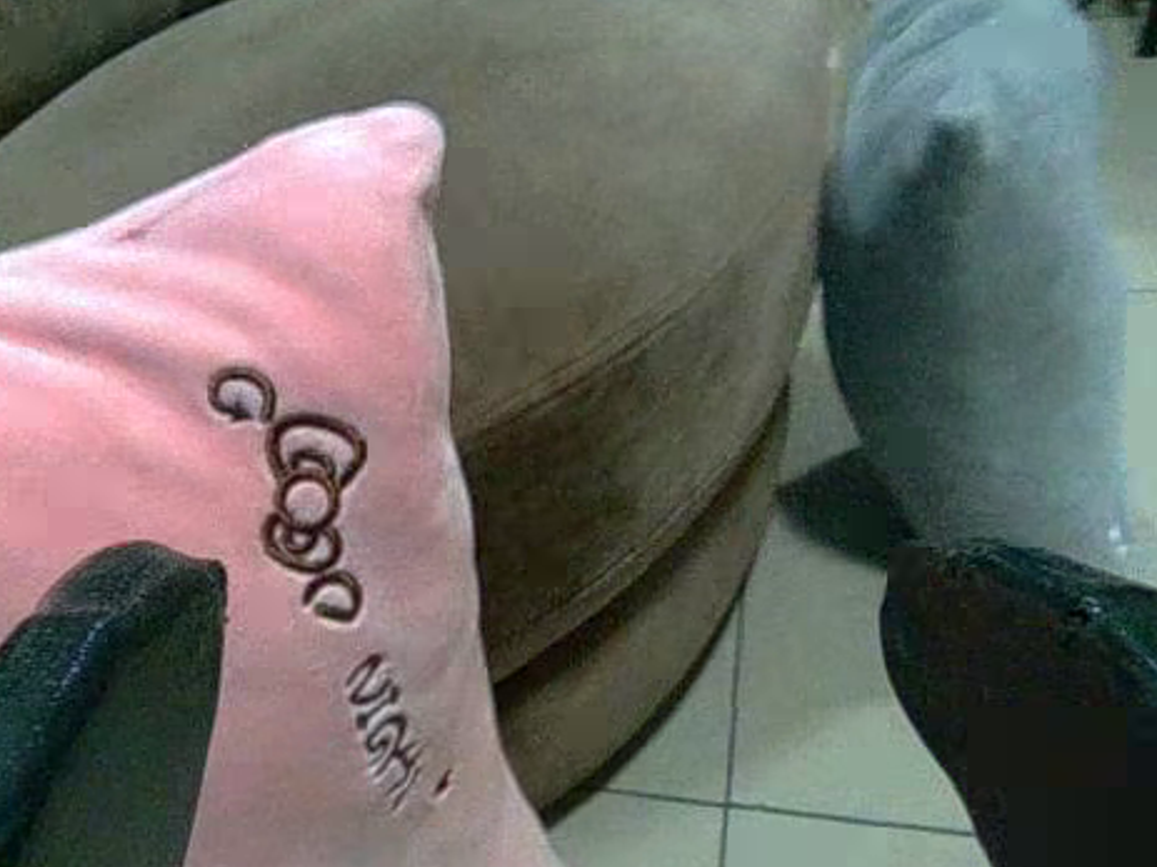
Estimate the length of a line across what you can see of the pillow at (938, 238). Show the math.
Actual size ≈ 13.9 cm
Edges: (823, 238), (1108, 238)
Size in pixels = 1108 − 823 = 285 px
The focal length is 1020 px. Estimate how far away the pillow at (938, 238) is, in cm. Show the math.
Depth = focal length × actual size / size in pixels = 1020 × 13.9 / 285 = 49.7 cm
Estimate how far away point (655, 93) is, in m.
0.457
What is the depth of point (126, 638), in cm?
7.7
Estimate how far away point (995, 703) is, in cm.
8.7
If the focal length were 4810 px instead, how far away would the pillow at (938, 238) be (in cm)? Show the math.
Depth = focal length × actual size / size in pixels = 4810 × 13.9 / 285 = 234.6 cm
